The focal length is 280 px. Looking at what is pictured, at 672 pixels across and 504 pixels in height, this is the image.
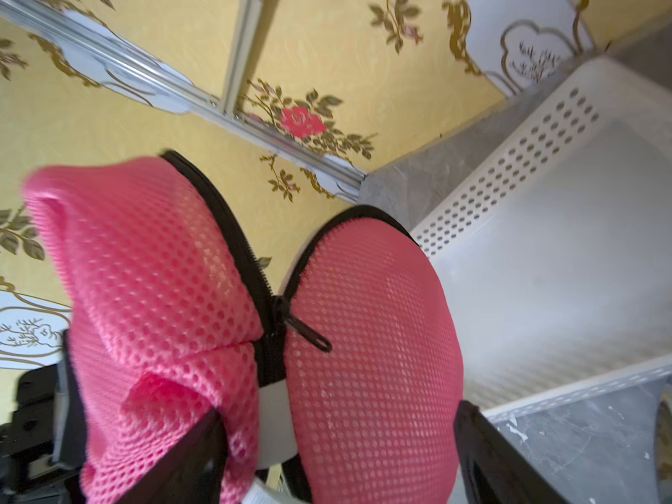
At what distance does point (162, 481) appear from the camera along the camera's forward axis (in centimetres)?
6.4

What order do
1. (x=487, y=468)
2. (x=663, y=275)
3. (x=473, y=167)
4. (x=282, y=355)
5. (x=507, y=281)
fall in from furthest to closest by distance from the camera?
(x=473, y=167)
(x=507, y=281)
(x=663, y=275)
(x=282, y=355)
(x=487, y=468)

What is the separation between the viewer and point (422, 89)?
20.49 inches

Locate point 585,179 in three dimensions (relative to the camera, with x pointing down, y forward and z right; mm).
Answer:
(-77, 319, 284)

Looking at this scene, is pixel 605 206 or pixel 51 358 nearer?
pixel 605 206

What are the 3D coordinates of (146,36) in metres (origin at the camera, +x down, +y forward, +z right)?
(-0.411, 0.586, -0.388)

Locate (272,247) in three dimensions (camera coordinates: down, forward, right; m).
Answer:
(-0.012, 0.780, -0.172)

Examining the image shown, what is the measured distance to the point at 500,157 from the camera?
34.8 cm

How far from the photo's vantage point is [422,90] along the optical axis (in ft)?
1.716

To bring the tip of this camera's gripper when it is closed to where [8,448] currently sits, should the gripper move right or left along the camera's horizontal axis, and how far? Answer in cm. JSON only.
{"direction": "left", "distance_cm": 20.4}

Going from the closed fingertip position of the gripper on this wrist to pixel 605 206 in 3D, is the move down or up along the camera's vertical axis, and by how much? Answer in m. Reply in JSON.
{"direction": "up", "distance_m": 0.096}

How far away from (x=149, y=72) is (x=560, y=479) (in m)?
0.939

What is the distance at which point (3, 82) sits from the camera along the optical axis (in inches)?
21.53

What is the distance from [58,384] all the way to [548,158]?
51.7 centimetres

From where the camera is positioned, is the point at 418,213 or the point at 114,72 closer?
the point at 418,213

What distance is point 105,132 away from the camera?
2.027 ft

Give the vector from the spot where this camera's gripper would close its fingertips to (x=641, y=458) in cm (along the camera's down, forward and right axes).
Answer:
(10.5, 13.0, 24.6)

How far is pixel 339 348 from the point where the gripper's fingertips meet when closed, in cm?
2.5

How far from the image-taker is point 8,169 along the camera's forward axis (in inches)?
21.42

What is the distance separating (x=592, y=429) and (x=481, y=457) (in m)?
0.290

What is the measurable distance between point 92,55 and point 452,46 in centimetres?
72.8

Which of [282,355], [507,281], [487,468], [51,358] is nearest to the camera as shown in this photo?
[487,468]

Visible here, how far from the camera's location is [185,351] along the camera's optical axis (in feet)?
0.281

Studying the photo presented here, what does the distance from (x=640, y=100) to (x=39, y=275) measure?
0.910 meters

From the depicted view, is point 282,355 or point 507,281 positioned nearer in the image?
point 282,355

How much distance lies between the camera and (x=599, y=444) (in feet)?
0.816

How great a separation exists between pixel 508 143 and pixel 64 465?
47.1 centimetres
